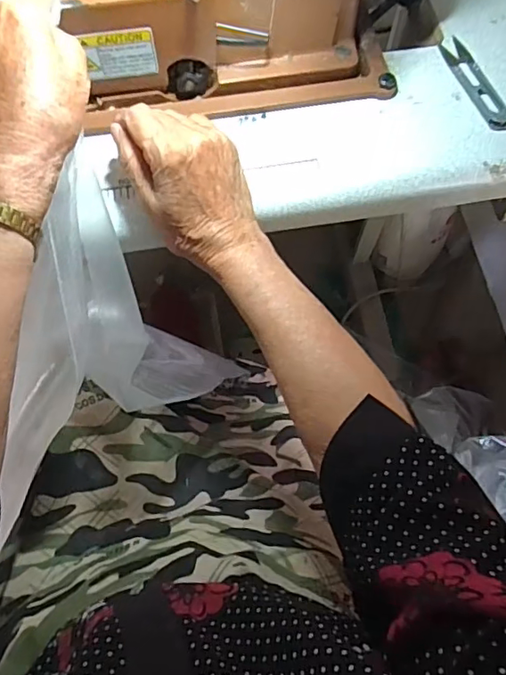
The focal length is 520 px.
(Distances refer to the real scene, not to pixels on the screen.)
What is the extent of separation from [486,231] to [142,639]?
0.712 m

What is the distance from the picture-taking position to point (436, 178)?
1.393 feet

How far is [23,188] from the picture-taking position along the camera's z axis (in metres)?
0.287

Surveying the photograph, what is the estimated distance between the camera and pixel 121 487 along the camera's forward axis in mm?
522

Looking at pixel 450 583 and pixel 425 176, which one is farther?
pixel 425 176

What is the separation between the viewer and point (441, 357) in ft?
3.596

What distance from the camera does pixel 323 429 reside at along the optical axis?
1.090 ft

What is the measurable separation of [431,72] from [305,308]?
0.840ft

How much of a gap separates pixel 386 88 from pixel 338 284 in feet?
2.324

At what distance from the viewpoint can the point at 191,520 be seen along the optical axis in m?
0.446

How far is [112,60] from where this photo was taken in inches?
15.25

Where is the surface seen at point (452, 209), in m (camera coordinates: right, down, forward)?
(0.379, -0.243, 1.003)

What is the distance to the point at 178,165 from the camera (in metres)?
0.345

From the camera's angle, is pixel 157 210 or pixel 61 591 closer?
pixel 157 210

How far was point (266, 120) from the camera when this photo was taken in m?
0.434

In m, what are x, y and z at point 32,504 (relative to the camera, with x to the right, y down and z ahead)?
(-0.200, 0.152, 0.475)

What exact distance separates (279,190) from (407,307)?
849 mm

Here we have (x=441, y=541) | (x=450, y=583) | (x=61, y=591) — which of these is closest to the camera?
(x=450, y=583)

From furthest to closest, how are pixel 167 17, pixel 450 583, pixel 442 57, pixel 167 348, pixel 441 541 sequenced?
pixel 167 348, pixel 442 57, pixel 167 17, pixel 441 541, pixel 450 583

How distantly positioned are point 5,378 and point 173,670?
0.556 feet

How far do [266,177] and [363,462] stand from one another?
0.234 meters

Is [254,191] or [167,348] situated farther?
[167,348]

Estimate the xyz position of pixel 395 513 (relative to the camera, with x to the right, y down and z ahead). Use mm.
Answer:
(77, 94, 285)
